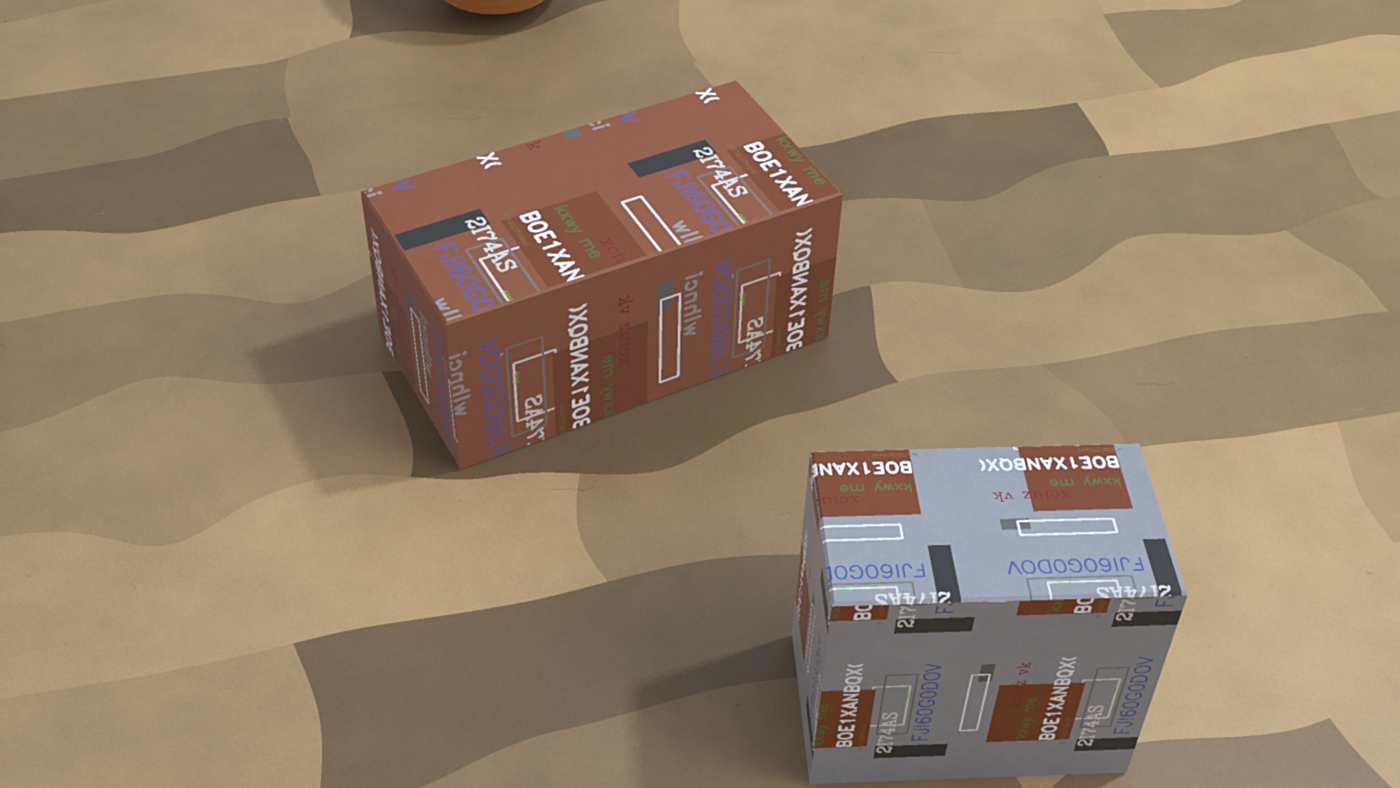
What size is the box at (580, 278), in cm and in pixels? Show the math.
True size: about 16.0 cm
Edge pixels: (382, 338), (841, 200)
Size in the image = sqrt((841 - 382)^2 + (338 - 200)^2) = 479 px
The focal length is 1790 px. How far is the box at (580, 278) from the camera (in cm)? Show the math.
Depth = focal length * true size / size in the image = 1790 * 16.0 / 479 = 59.8 cm
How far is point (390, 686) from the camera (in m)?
0.513
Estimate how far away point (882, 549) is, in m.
0.450
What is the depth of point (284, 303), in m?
0.627
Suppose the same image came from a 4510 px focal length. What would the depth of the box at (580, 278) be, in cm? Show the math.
Depth = focal length * true size / size in the image = 4510 * 16.0 / 479 = 150.6 cm
